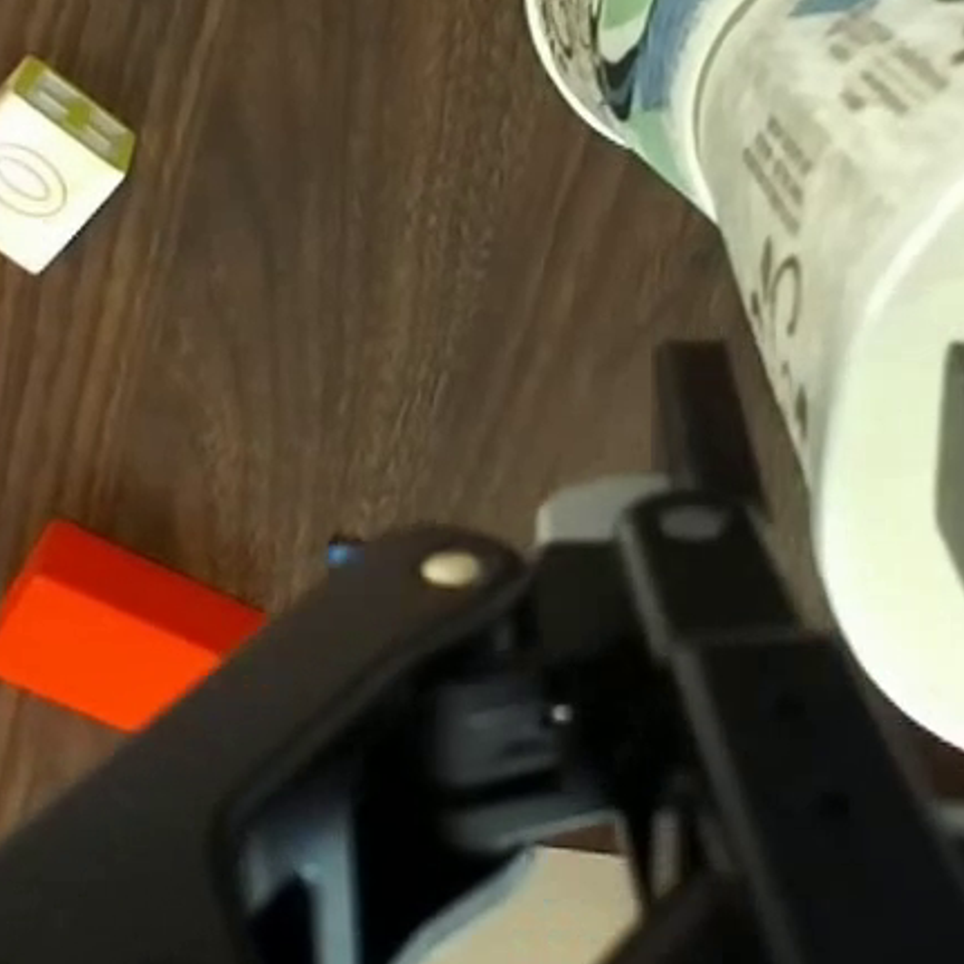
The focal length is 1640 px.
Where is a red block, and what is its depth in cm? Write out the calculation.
Position in the image: (121, 631)
Edges: (86, 714), (155, 564)
Apparent size = sqrt((155 - 86)^2 + (714 - 564)^2) = 165 px
Actual size: about 3.8 cm
Depth = focal length * actual size / apparent size = 1640 * 3.8 / 165 = 37.8 cm
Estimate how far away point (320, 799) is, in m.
0.096
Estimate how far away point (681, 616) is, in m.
0.114
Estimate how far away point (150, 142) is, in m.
0.380
